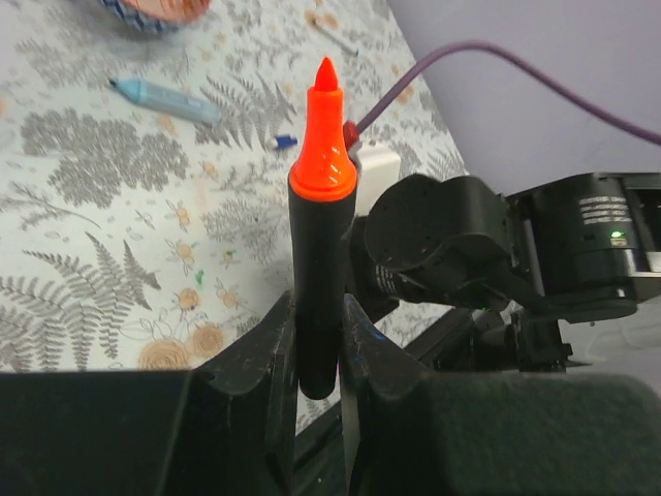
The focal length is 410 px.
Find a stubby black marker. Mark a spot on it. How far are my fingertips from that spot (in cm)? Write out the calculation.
Where the fingertips would meet: pixel (318, 300), depth ≈ 14.9 cm
Stubby black marker: pixel (318, 248), depth ≈ 9.9 cm
Ahead = object depth − fingertip depth = 9.9 − 14.9 = -5.0 cm
Right of the fingertips ≈ 0.0 cm
Down from the fingertips ≈ -1.9 cm
Distance = √(ahead² + right² + down²) = √((-5.0)² + 0.0² + (-1.9)²) = 5.3 cm
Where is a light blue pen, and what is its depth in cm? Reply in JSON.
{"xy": [165, 98], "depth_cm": 38.3}
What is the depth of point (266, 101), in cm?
48.3
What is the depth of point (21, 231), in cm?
28.8
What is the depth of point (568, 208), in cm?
23.5
